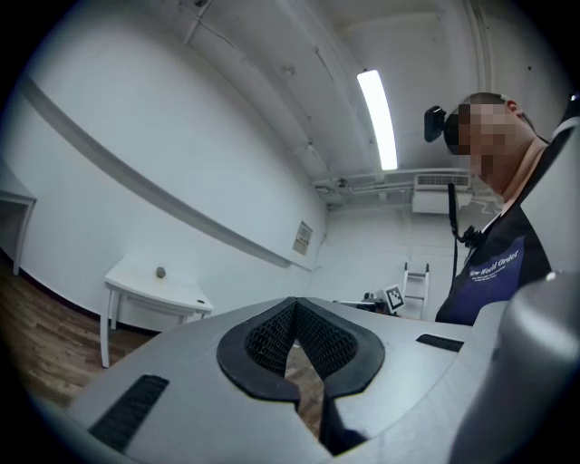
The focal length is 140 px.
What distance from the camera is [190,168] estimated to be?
1169 mm

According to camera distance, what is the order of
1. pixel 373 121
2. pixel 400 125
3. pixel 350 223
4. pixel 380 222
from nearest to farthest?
1. pixel 373 121
2. pixel 400 125
3. pixel 380 222
4. pixel 350 223

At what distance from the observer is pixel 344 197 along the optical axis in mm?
3054

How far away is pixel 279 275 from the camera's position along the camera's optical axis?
8.026 ft

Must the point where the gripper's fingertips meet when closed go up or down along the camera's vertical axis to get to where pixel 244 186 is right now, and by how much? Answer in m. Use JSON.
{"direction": "up", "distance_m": 0.646}

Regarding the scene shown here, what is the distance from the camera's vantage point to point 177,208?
49.21 inches

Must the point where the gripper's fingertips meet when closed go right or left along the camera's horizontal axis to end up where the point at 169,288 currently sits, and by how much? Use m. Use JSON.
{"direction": "left", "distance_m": 1.050}

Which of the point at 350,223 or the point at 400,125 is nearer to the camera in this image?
the point at 400,125

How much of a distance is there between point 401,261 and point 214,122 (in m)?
3.551

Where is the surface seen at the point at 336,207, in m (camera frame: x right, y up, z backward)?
(1.137, 0.623, -3.367)

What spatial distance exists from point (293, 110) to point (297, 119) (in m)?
0.151

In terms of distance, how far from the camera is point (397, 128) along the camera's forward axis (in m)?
1.423

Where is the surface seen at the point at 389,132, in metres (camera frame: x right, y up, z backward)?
(1.099, 1.120, -1.154)

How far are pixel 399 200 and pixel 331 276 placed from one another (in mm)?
2209

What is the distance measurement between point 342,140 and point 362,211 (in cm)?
164.3

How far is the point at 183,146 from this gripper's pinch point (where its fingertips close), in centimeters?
175.9

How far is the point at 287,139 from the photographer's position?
206.8 cm

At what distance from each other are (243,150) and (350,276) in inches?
110.57

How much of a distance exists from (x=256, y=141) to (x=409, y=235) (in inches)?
122.71

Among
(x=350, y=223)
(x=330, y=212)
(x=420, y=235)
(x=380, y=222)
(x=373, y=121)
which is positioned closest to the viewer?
(x=373, y=121)

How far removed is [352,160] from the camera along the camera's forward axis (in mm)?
2268

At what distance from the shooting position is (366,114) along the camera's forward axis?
52.31 inches

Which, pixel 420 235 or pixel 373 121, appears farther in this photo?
pixel 420 235

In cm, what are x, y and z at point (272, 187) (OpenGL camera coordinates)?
(-30.5, 68.6, -204.6)

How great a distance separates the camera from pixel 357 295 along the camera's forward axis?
2248mm

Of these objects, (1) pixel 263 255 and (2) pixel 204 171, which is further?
(1) pixel 263 255

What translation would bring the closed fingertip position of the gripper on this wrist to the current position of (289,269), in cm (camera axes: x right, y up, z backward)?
(-5.6, -67.8, -244.6)
